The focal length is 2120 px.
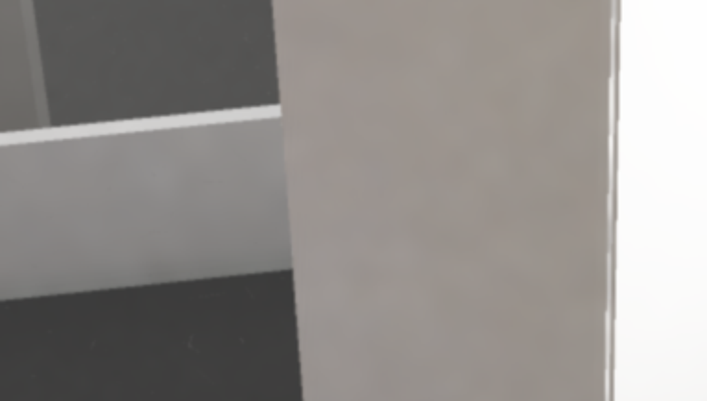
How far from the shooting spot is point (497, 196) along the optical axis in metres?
1.221

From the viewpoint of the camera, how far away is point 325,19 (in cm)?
125.1

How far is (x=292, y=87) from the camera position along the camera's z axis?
1.300m

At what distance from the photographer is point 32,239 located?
5.996 ft

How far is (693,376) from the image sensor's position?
131.2 cm

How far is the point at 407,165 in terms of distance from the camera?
1.262 metres

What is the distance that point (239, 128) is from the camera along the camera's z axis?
179.2cm
